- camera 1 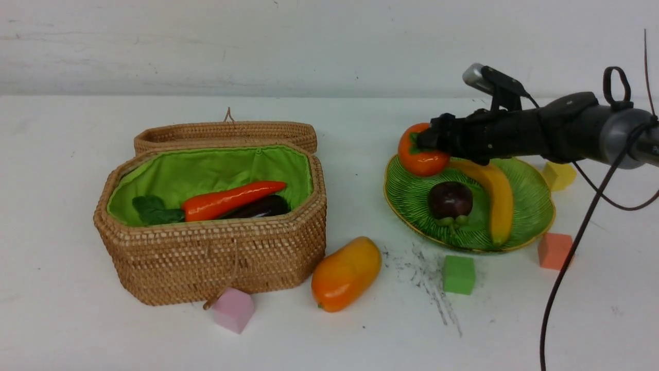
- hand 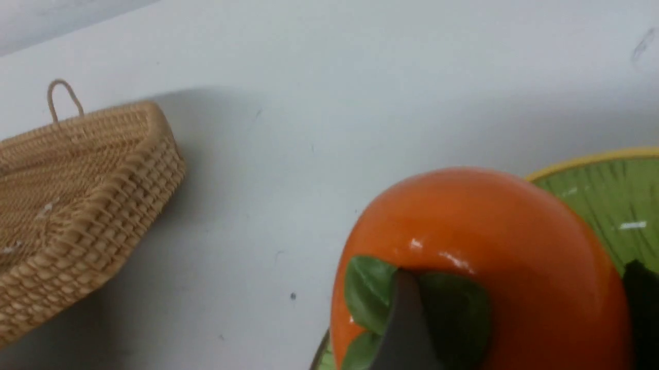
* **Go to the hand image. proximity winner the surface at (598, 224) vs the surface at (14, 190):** the surface at (598, 224)
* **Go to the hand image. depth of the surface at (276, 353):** 9.1 inches
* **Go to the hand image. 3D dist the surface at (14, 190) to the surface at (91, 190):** 3.8 inches
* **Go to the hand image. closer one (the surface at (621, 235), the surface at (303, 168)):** the surface at (621, 235)
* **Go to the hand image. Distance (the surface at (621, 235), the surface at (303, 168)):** 6.5 inches
